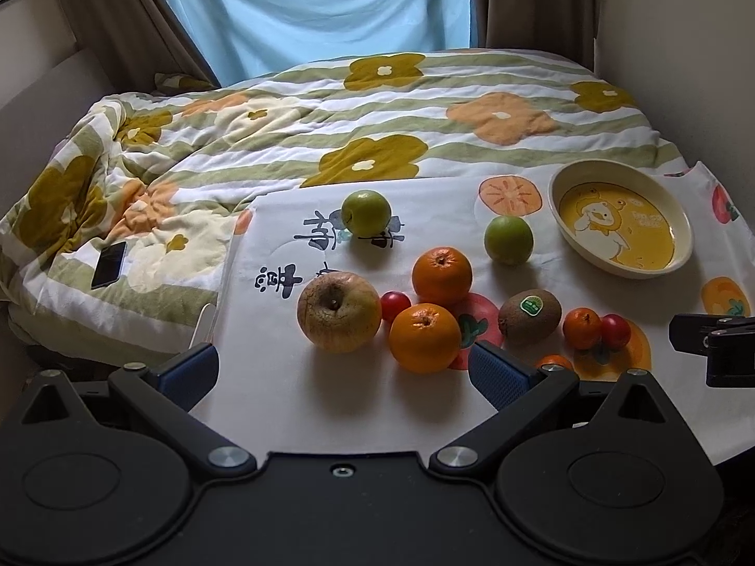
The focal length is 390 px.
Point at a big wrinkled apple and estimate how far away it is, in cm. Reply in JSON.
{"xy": [339, 306], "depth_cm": 32.5}
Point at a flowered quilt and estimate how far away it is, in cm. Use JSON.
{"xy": [163, 174], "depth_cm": 104.2}
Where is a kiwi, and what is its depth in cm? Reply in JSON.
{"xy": [530, 315], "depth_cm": 30.2}
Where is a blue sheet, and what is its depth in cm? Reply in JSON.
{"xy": [272, 3], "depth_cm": 138.2}
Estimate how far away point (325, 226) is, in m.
0.475
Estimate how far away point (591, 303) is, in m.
0.334
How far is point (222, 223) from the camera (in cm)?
82.9
